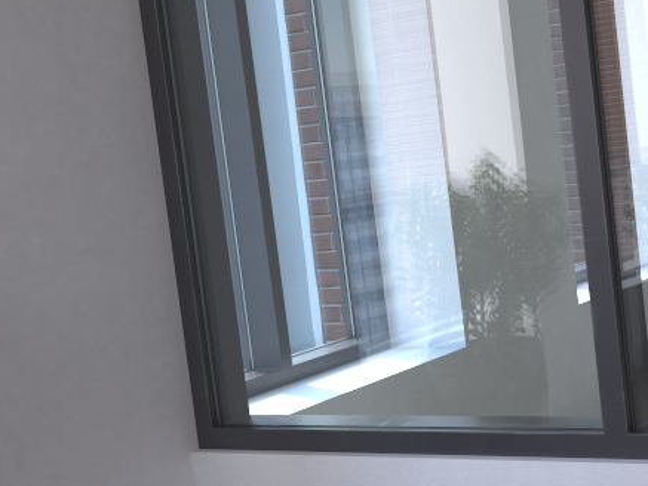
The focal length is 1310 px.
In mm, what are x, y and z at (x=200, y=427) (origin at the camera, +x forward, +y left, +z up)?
(3680, 342, -515)

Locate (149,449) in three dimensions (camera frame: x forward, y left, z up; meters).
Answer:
(3.54, 0.47, -0.55)

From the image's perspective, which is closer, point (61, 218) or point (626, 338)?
point (626, 338)

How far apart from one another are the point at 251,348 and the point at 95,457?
503mm

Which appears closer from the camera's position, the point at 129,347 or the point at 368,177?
the point at 368,177

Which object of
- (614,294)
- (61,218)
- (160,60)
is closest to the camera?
(614,294)

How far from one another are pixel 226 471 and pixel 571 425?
1037 mm

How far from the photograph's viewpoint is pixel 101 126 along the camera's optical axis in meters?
3.49

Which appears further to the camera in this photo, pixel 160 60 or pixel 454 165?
pixel 160 60

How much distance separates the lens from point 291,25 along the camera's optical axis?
337 cm

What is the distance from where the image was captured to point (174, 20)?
360 centimetres

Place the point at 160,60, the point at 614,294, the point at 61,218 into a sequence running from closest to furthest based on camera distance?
the point at 614,294, the point at 61,218, the point at 160,60

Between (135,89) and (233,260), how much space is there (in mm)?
528

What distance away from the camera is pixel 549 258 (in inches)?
119

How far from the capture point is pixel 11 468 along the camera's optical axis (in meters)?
3.17

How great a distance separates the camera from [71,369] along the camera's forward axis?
3342mm

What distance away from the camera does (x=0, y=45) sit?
3.24 m

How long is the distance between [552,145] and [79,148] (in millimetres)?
1224

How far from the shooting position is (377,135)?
3.26 meters

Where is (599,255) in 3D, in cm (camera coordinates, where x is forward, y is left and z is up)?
(291, -62, -3)

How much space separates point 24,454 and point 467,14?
58.7 inches

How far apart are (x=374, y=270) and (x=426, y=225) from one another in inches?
7.7

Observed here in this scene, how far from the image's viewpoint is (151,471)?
3.54 m
